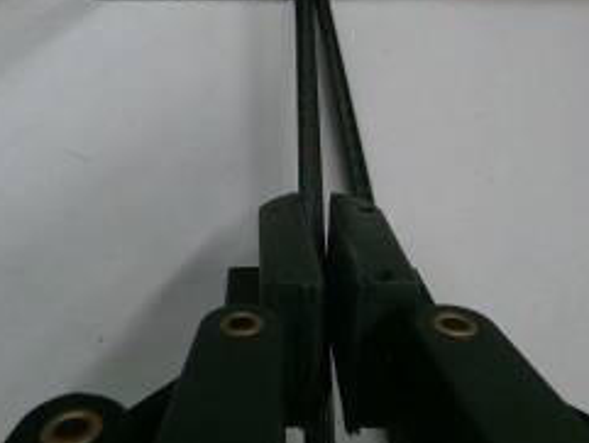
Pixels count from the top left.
The estimated depth of the chopstick near <309, 96> from the camera is 13 cm.
Of the spot at <578, 25> and the spot at <128, 79>, the one nearer the lens is the spot at <128, 79>.
Seen from the camera, the spot at <560, 353> lies at a depth of 13 cm.
